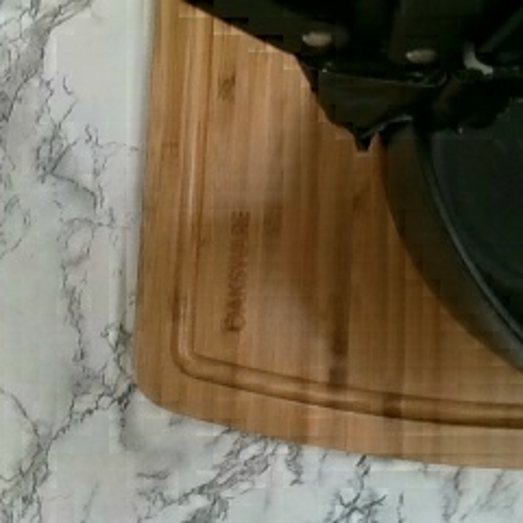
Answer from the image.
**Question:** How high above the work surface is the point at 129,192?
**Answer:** about 0 mm

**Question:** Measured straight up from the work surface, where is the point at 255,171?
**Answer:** about 19 mm

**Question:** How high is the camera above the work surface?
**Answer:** about 288 mm

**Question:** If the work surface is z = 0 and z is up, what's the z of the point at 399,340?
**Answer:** about 18 mm

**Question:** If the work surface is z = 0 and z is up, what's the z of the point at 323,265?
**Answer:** about 18 mm

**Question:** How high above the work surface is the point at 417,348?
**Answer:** about 18 mm

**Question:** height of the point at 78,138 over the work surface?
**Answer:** about 0 mm

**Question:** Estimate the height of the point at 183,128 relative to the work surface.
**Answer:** about 19 mm

